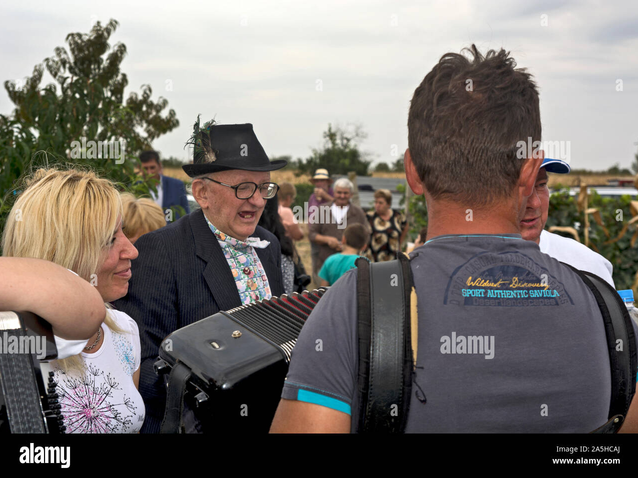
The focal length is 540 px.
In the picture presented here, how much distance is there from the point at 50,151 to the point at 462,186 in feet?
11.0

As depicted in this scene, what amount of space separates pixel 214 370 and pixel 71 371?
835 millimetres

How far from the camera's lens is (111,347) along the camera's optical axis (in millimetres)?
2281

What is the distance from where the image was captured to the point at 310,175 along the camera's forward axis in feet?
98.7

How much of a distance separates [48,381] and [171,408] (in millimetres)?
364

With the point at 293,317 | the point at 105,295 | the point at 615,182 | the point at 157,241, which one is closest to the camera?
the point at 293,317

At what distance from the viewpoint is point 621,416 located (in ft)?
4.21

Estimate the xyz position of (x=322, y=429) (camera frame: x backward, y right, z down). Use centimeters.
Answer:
(-118, 1, 42)

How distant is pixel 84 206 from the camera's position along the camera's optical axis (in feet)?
7.09

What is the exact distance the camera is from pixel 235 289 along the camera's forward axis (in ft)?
9.29

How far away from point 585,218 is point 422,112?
6.68m

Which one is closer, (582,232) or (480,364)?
(480,364)

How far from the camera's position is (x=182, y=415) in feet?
5.48

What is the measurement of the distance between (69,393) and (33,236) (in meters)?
0.62

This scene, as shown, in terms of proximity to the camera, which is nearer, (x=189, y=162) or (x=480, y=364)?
(x=480, y=364)

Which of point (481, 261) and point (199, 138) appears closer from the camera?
point (481, 261)

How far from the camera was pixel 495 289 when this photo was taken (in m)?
1.20

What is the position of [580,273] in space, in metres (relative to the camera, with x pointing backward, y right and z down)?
(-1.32, 0.64, 0.08)

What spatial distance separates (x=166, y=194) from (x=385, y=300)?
563 centimetres

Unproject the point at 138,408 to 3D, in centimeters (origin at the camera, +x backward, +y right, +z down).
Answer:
(-225, -76, 71)

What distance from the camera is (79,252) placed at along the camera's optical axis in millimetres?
2140

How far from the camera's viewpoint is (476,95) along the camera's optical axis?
1283 mm

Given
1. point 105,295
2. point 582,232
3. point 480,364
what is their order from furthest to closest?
point 582,232
point 105,295
point 480,364
